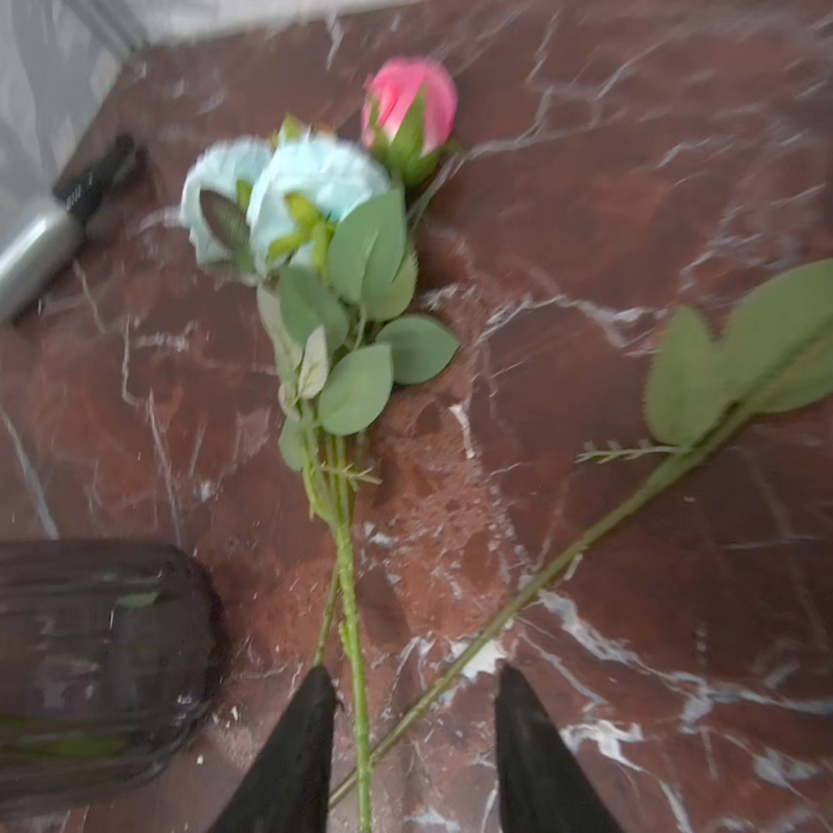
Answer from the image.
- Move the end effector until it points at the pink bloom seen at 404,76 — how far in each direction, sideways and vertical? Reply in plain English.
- For the TCP to aim directly at the pink bloom seen at 404,76, the required in-plane correction is 2 millimetres right and 131 millimetres up.
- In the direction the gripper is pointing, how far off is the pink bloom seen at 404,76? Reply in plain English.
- The approach depth from the fingertips to the pink bloom seen at 404,76 is about 255 millimetres.
